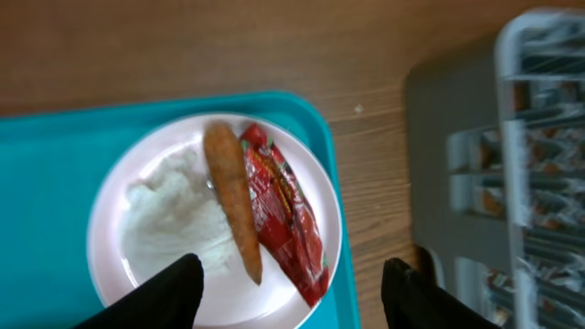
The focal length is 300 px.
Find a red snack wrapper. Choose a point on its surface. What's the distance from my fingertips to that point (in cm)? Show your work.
Where the fingertips would meet: pixel (290, 270), depth ~ 9.5 cm
Red snack wrapper: pixel (285, 222), depth ~ 22.6 cm
Forward = object depth - fingertip depth = 22.6 - 9.5 = 13.1 cm
Right of the fingertips ~ -0.5 cm
Down from the fingertips ~ 1.0 cm
Straight-line distance = sqrt(forward**2 + right**2 + down**2) = sqrt(13.1**2 + (-0.5)**2 + 1.0**2) = 13.1 cm
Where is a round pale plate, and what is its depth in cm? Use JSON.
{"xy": [240, 305], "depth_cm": 24.3}
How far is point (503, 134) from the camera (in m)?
0.186
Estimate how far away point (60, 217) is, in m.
0.225
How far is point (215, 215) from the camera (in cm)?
23.8
